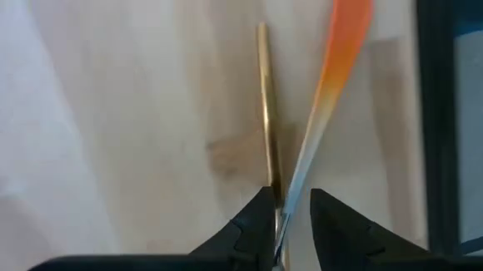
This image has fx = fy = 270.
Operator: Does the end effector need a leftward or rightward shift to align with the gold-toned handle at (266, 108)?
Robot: Left.
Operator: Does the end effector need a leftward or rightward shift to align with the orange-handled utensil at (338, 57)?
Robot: Right.
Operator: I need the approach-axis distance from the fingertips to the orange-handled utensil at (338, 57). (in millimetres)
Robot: Approx. 20 mm.
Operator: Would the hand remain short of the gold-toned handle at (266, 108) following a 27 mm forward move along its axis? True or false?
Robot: False.
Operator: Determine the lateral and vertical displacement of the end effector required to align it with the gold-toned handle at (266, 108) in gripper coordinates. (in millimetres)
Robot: 11 mm left, 35 mm up.
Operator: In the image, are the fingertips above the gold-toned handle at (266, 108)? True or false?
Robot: False.
